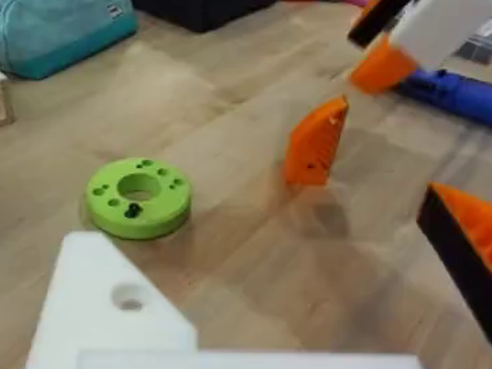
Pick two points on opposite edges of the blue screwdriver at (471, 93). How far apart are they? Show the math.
Physical span: about 4.8 cm
Endpoints: (465, 119), (476, 78)
Span in the image = sqrt((476 - 465)^2 + (119 - 78)^2) = 42 px
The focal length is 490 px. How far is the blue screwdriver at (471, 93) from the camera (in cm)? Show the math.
Depth = focal length * physical span / span in the image = 490 * 4.8 / 42 = 56.0 cm
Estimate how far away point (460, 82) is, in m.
0.580
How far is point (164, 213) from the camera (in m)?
0.394
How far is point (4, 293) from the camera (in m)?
0.347
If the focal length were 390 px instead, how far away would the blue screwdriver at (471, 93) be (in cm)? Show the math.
Depth = focal length * physical span / span in the image = 390 * 4.8 / 42 = 44.6 cm
